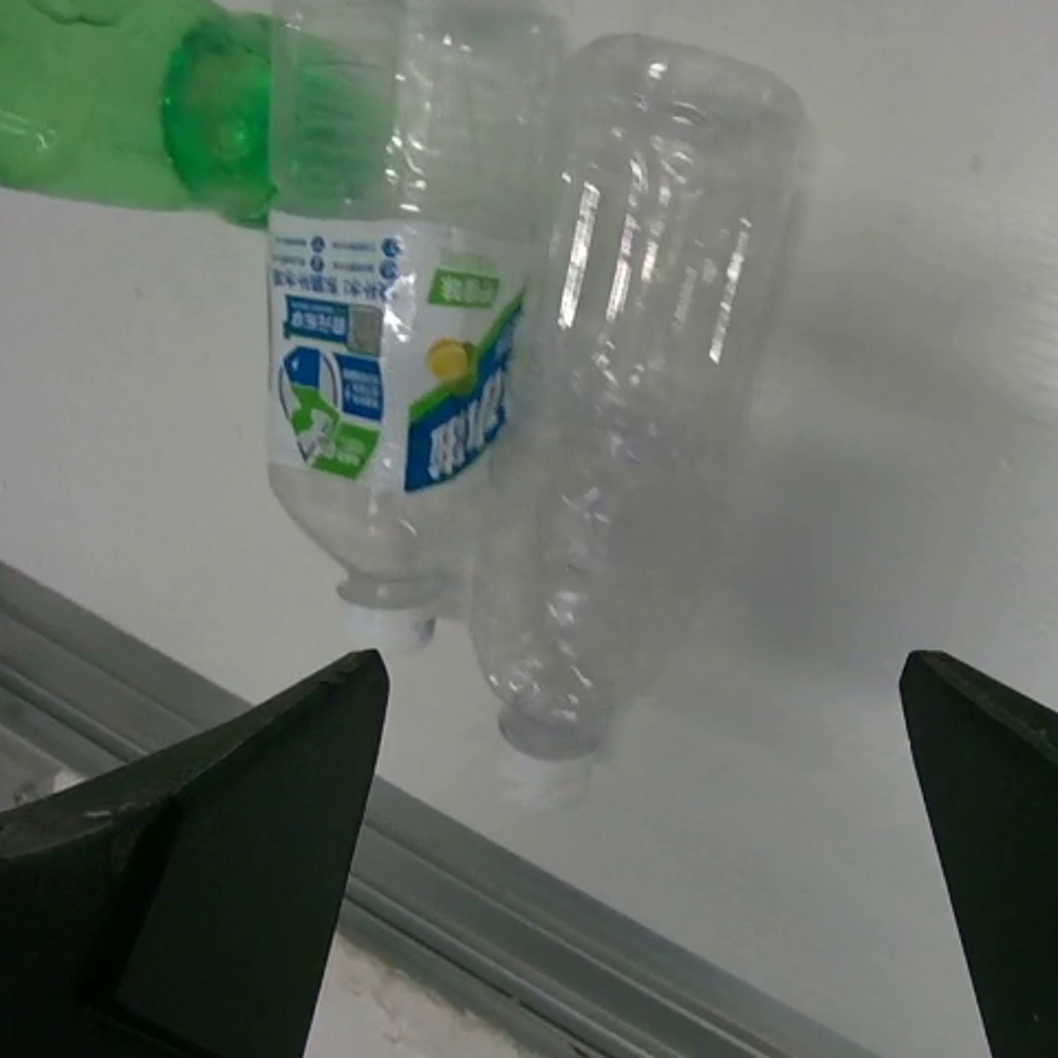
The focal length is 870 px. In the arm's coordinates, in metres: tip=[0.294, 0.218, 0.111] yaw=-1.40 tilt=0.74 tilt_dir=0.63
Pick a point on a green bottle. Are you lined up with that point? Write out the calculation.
Green bottle: pixel (95, 100)
Spot straight below the gripper: (797, 541)
Offset right in the image ≈ -0.151 m
Offset up in the image ≈ 0.116 m
Image right, in the arm's axes = (cos(yaw), sin(yaw)) = (cos(-1.40), sin(-1.40)) = (0.170, -0.985)
Image up, in the arm's axes = (-sin(yaw), cos(yaw)) = (0.985, 0.170)
Move = offset right × image right + offset up × image up = -0.151 × (0.170, -0.985) + 0.116 × (0.985, 0.170) = (0.089, 0.168) m
Target = tip + move = (0.294, 0.218) + (0.089, 0.168) = (0.383, 0.386) m
Distance to move = √(0.089² + 0.168²) = 0.190 m
Lined up (within 0.02 m)? 0.190 ≥ 0.02, so no
